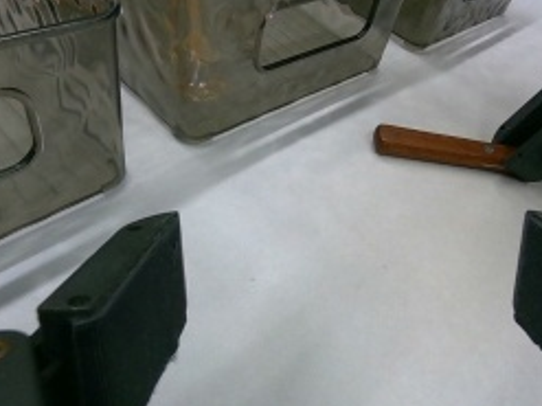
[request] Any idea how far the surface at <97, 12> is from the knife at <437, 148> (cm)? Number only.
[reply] 17.0
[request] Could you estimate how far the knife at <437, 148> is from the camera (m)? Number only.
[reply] 0.246
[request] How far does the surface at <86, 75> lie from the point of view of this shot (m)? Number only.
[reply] 0.157
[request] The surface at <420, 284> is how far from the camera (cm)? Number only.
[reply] 19.6
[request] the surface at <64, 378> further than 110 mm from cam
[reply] No.
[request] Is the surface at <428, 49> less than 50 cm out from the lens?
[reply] Yes.
